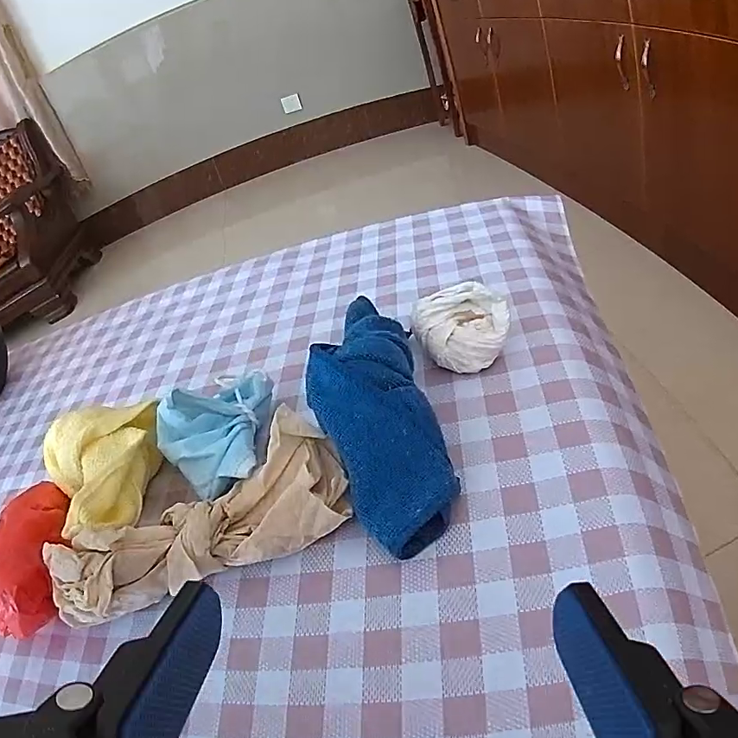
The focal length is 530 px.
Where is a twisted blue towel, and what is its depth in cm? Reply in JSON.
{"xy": [367, 403], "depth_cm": 21.8}
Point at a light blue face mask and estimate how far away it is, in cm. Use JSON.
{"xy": [204, 430], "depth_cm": 25.1}
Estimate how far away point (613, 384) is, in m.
0.259
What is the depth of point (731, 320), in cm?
88.6
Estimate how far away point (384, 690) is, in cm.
17.5
